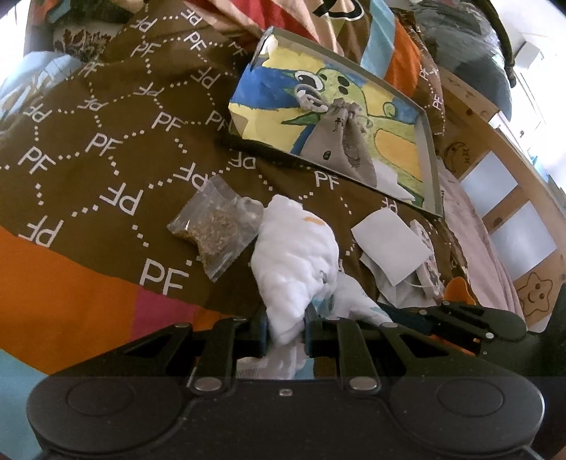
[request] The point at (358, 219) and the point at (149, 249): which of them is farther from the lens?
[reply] point at (358, 219)
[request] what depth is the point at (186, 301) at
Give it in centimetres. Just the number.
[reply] 16.8
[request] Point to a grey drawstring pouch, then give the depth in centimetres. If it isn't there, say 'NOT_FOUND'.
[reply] (339, 141), 31.2 centimeters
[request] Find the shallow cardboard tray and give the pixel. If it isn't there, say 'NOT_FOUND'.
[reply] (429, 141)
